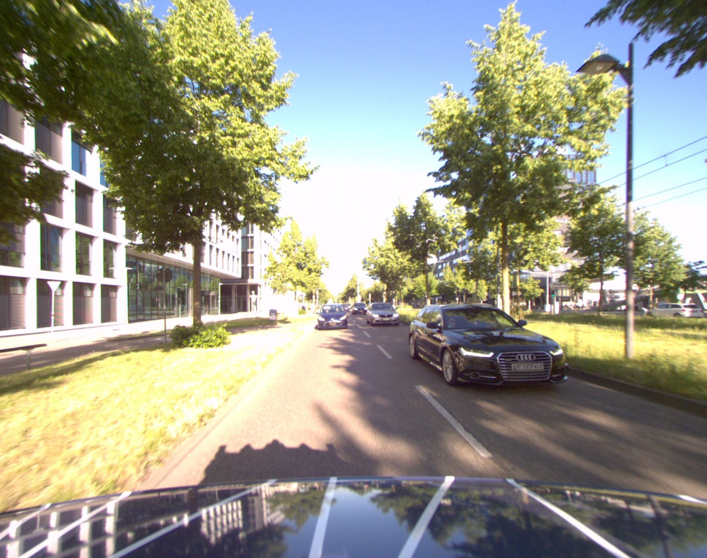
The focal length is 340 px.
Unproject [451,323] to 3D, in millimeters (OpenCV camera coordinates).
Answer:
(2749, 1295, 9911)

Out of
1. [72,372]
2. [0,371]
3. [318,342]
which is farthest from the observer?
[318,342]

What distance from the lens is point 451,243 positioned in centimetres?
2104

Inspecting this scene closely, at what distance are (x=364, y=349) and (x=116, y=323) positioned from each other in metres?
23.3

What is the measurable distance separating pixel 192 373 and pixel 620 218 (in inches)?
1006

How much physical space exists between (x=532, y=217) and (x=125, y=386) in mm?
10692

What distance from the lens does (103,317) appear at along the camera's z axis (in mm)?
24553

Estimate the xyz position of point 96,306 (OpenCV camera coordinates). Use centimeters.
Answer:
(-1861, 197, 2369)

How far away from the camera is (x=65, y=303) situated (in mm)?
20991

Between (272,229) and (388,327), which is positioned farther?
(388,327)

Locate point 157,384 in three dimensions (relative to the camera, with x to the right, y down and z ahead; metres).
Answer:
(-4.02, 2.14, 6.66)

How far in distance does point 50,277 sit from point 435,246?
2340 centimetres

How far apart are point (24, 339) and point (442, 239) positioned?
2314 centimetres

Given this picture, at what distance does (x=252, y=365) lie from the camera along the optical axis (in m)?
8.60

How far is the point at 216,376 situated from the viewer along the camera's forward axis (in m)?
7.35

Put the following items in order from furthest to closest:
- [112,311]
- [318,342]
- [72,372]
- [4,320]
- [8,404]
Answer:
1. [112,311]
2. [4,320]
3. [318,342]
4. [72,372]
5. [8,404]

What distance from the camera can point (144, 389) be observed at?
6.19 metres

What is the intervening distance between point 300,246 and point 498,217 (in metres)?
32.1

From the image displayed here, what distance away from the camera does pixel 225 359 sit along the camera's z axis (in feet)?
31.0

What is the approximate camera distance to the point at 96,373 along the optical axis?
24.9 feet

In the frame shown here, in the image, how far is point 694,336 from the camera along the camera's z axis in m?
14.4

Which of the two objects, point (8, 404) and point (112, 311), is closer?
point (8, 404)

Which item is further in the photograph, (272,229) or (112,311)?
(112,311)
